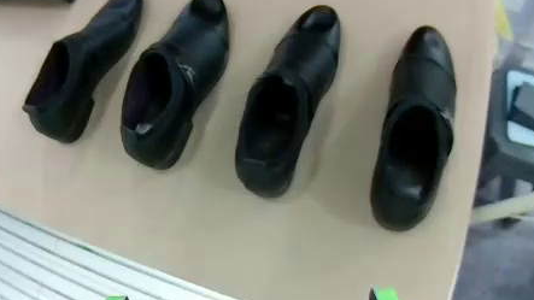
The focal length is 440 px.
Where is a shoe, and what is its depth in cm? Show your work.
Position in the image: (285, 96)
Opposite edges: (253, 84), (316, 110)
Size in the image = √((316 - 253)² + (110 - 84)²) = 68 px
Real size ≈ 7.7 cm
Distance = focal length · real size / size in the image = 440 · 7.7 / 68 = 49.8 cm
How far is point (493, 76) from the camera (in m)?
0.99
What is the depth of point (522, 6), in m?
1.34
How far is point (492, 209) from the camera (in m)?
0.96
